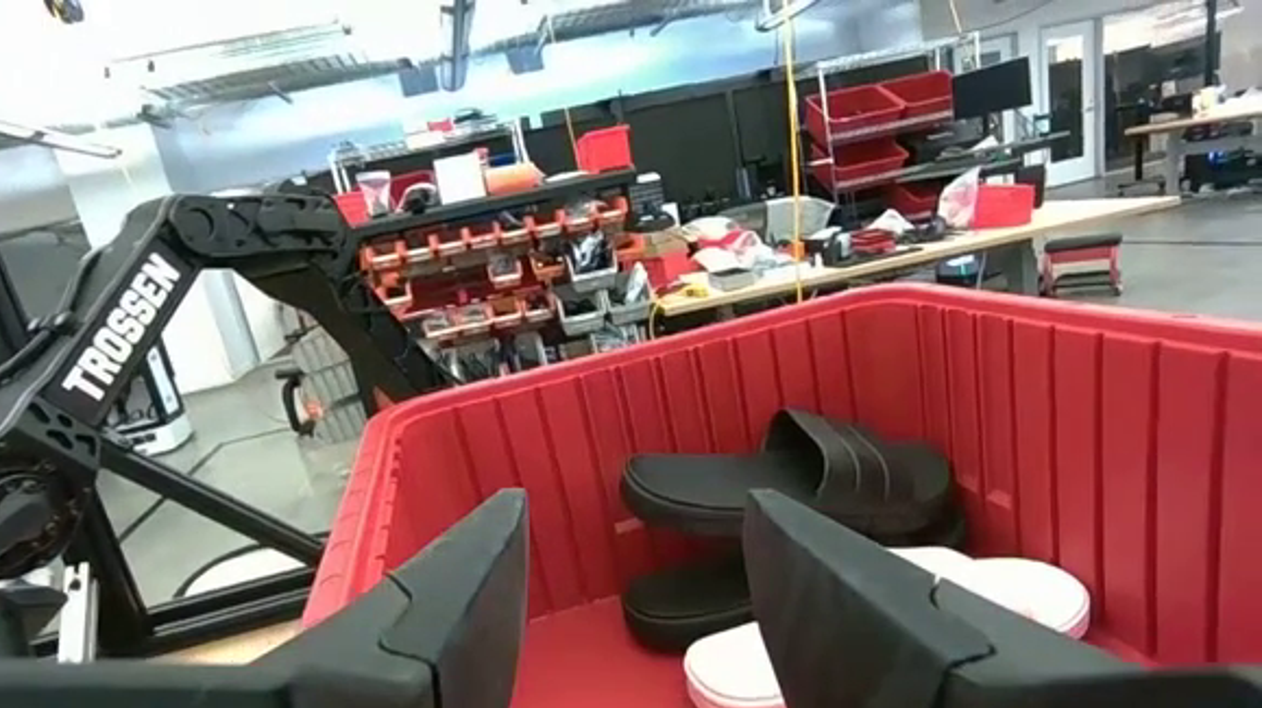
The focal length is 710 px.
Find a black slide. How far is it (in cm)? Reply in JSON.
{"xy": [877, 482], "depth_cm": 47.1}
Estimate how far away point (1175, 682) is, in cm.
3.8
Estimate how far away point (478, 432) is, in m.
0.51
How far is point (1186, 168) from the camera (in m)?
4.87
